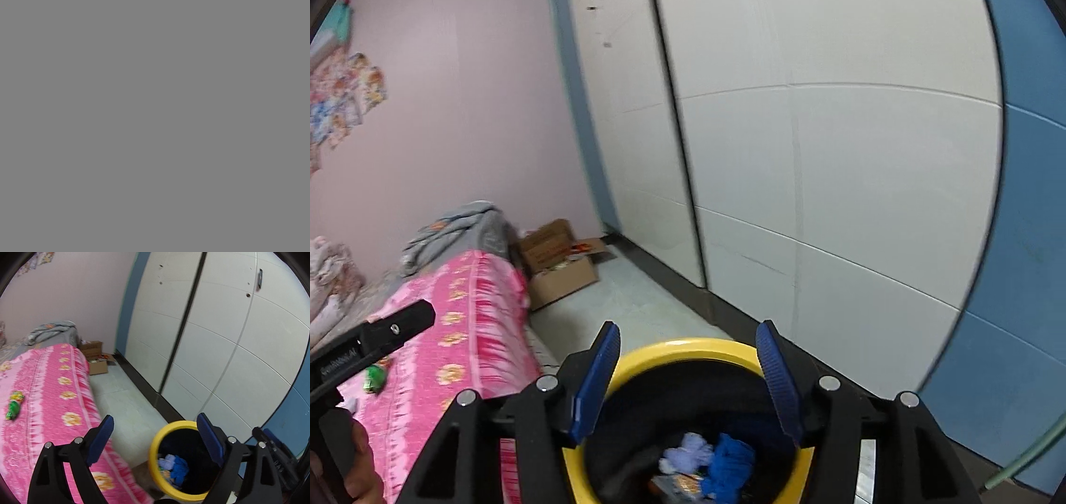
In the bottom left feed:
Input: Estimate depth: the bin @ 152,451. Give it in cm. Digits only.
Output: 27.1
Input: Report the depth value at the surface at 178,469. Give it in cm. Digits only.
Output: 40.6
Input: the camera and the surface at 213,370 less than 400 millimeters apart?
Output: no
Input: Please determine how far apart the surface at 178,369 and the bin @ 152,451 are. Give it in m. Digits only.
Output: 0.654
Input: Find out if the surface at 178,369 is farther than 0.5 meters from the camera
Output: yes
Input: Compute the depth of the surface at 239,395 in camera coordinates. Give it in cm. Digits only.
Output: 51.7
